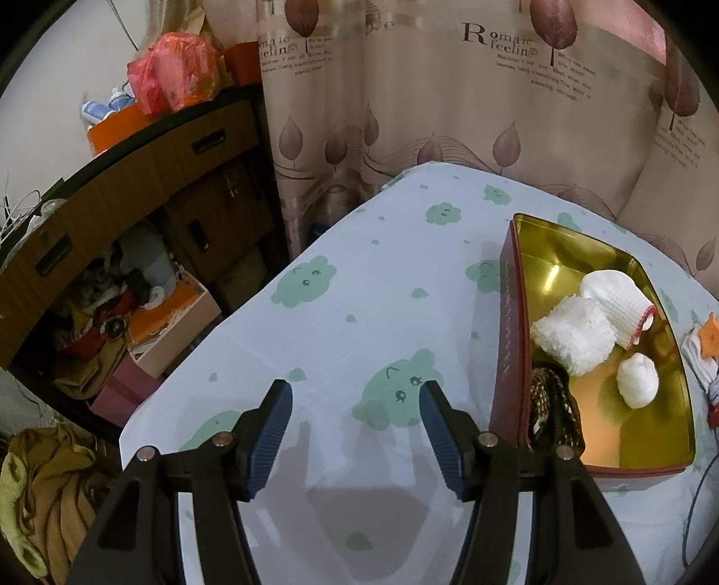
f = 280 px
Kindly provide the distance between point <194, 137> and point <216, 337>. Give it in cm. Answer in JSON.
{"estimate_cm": 52.1}
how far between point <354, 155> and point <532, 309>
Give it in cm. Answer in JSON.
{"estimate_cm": 54.0}
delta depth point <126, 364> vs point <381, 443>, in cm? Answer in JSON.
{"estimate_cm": 38.4}
